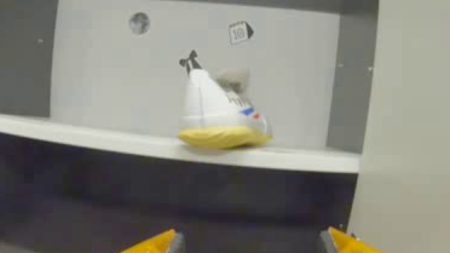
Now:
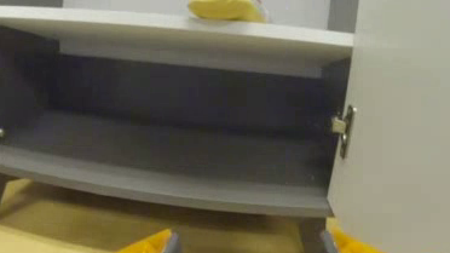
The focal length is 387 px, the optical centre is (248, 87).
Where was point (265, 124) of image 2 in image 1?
[265, 213]
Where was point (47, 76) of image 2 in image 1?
[38, 164]
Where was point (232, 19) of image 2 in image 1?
[222, 141]
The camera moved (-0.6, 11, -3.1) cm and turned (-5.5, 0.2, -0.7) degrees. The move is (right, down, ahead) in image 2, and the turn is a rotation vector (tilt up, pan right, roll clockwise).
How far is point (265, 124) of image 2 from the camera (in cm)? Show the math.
In image 1: (265, 213)
Lens distortion: too large to triangulate
Depth by eye ≈ 68.4 cm
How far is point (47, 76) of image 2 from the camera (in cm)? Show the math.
In image 1: (38, 164)
Lens distortion: too large to triangulate
Depth by eye ≈ 62.2 cm
